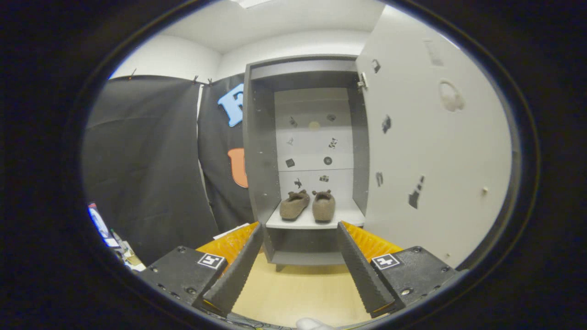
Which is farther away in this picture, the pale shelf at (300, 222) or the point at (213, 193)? I think the point at (213, 193).
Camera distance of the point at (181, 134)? Maybe 81.8 cm.
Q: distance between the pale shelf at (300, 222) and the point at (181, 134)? 104.9 cm
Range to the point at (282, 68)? 39.0 cm, roughly.
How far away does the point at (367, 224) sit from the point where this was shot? Somewhere near 38.8 cm.
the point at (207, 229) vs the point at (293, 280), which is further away The point at (207, 229) is the more distant one.
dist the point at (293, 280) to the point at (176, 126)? 127.3 cm or so.
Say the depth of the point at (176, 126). About 76.9 cm.
